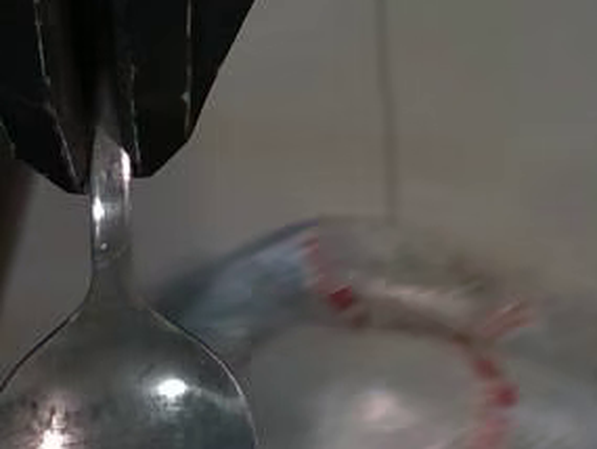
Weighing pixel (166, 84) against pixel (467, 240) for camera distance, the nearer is pixel (166, 84).
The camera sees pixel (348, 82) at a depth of 94.3 cm.
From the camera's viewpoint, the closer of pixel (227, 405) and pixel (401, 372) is pixel (227, 405).
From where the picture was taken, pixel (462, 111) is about 97.7 cm away.
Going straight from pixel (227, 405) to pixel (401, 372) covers 77.1 cm.
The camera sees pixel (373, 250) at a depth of 101.7 cm.
